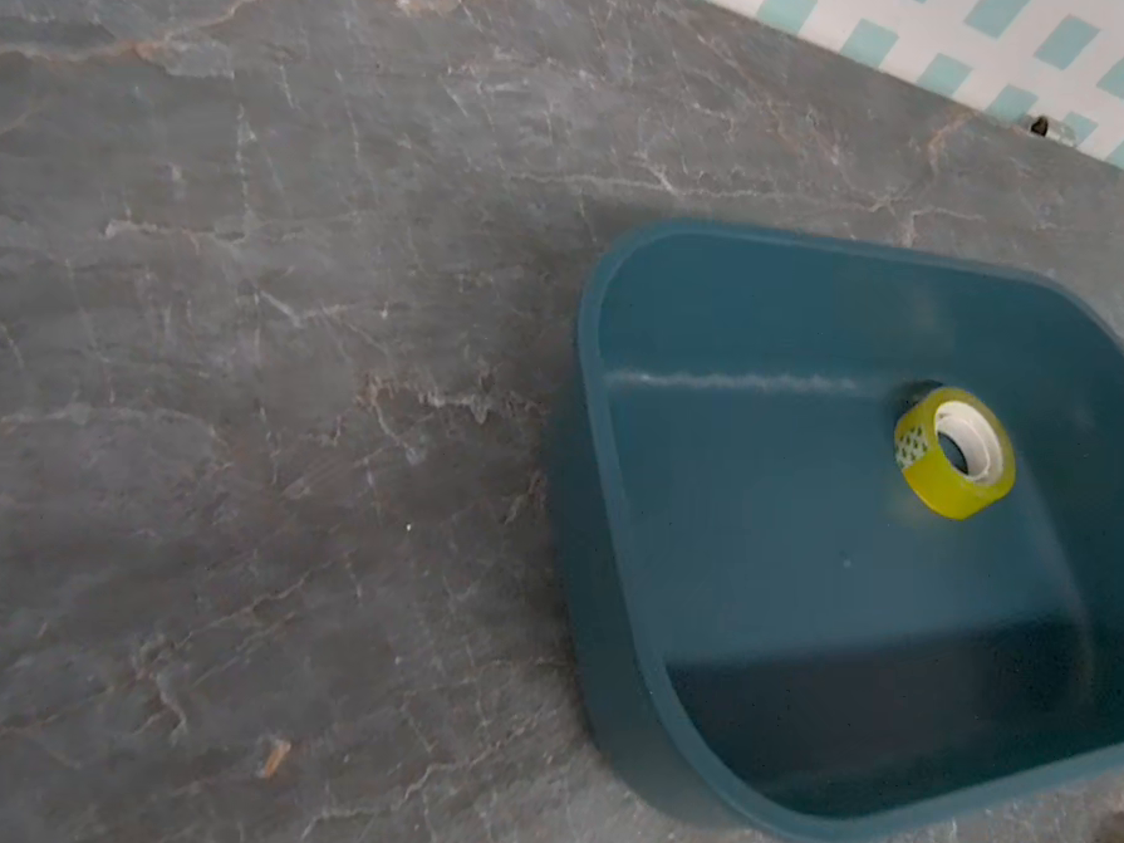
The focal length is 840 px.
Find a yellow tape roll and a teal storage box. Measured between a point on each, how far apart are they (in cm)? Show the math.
Yellow tape roll: at (952, 418), depth ≈ 35.2 cm
Teal storage box: at (852, 670), depth ≈ 28.8 cm
Gap in the image plane ≈ 10.0 cm
Depth gap = 35.2 − 28.8 = 6.4 cm
Straight-line distance = √(gap in the image plane² + depth gap²) = √(10.0² + 6.4²) = 11.9 cm
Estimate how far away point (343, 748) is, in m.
0.210
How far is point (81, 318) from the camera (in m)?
0.224
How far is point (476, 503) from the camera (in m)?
0.253
